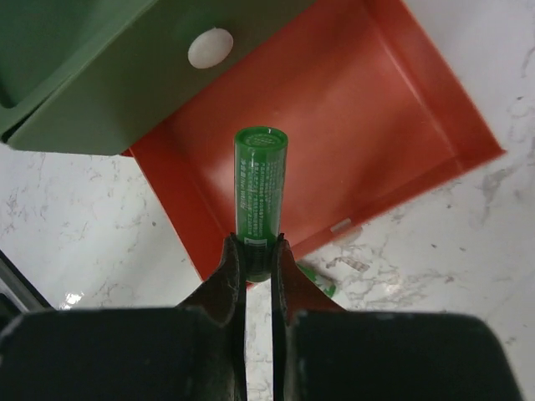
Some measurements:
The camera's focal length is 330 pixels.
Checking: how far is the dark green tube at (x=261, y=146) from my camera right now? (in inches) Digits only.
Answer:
4.2
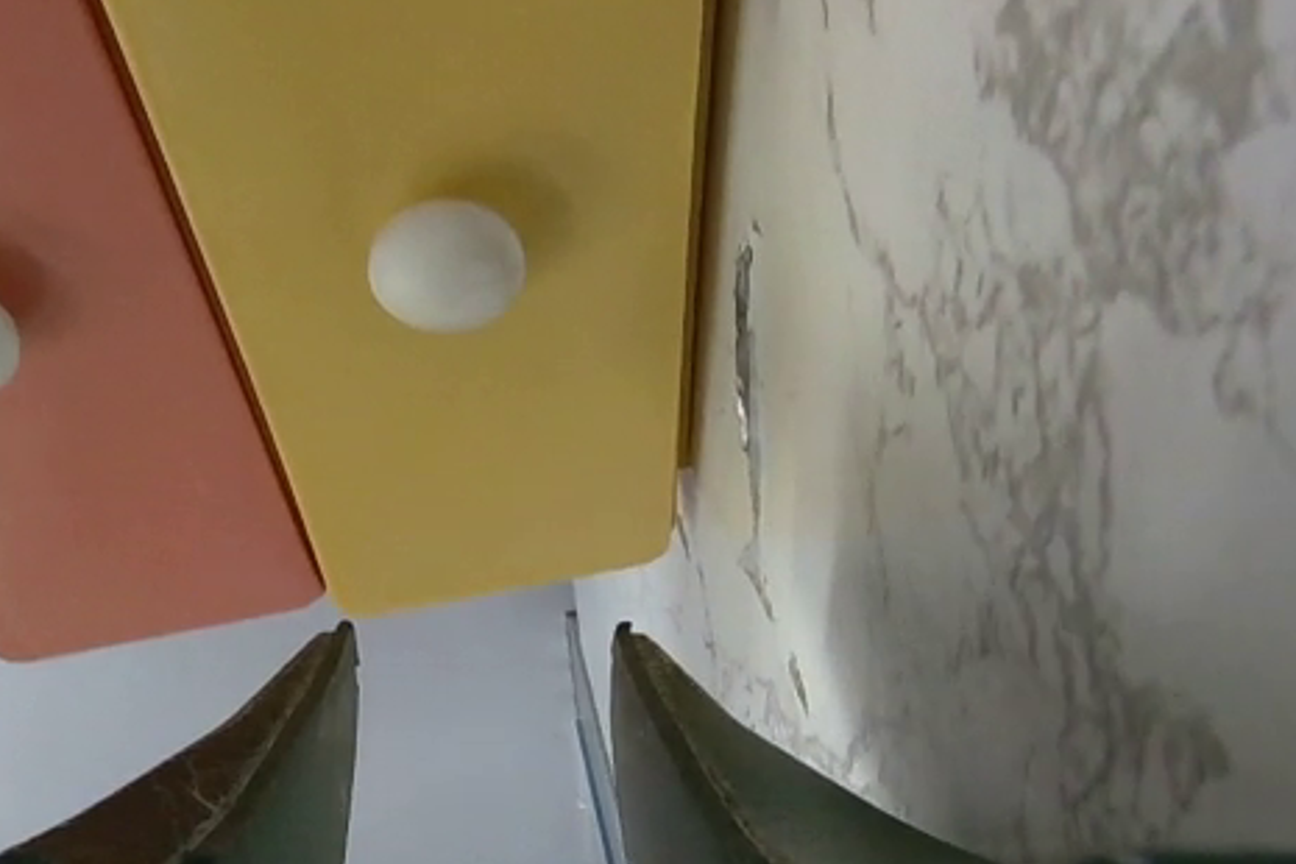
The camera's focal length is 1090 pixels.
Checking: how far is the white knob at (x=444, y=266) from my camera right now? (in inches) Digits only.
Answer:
5.7
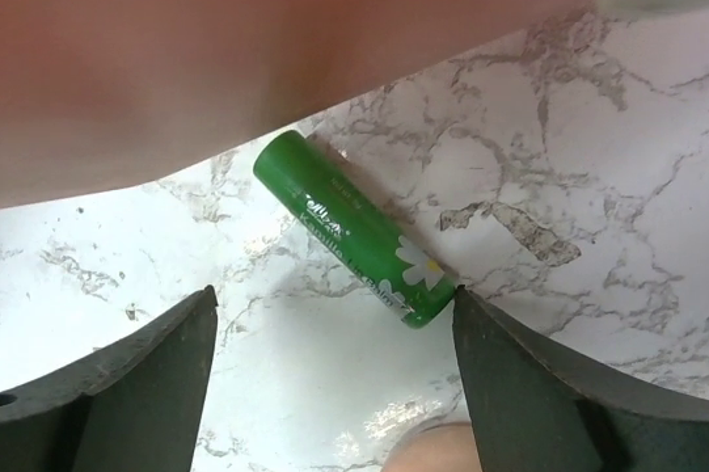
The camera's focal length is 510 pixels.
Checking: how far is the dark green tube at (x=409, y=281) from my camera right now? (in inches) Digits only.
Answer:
5.6
